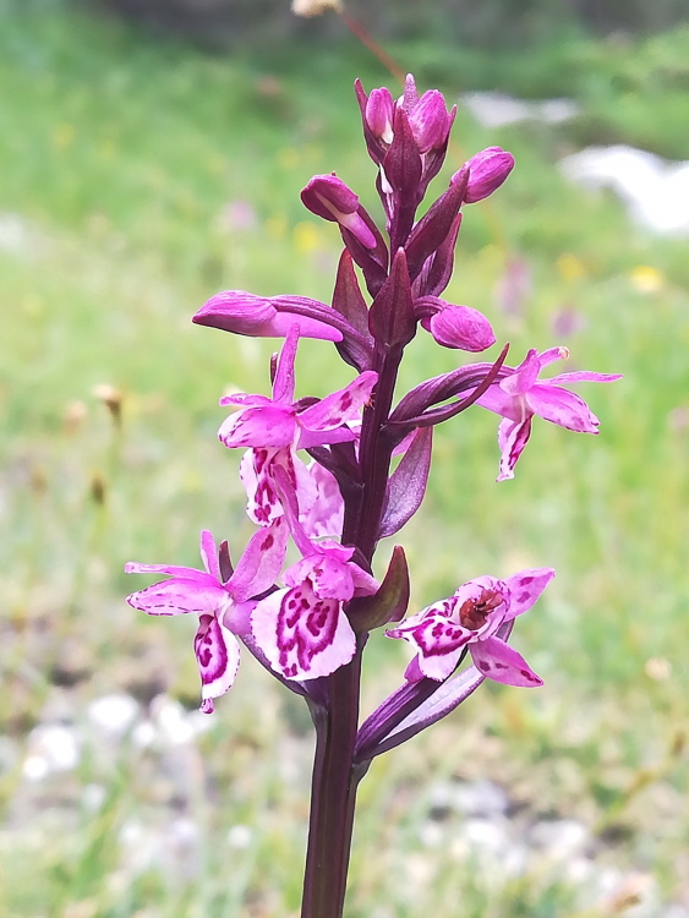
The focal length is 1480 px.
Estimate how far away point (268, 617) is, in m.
0.165
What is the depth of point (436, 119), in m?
0.175
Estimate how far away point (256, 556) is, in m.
0.172
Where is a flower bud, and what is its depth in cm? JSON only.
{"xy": [454, 324], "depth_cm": 16.6}
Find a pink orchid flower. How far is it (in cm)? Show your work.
Position in the image: (310, 605)
Edges: (285, 477), (302, 678)
Size in the image = sqrt((302 - 285)^2 + (678 - 477)^2) = 202 px
True size: about 2.2 cm
Distance = focal length * true size / size in the image = 1480 * 2.2 / 202 = 16.1 cm
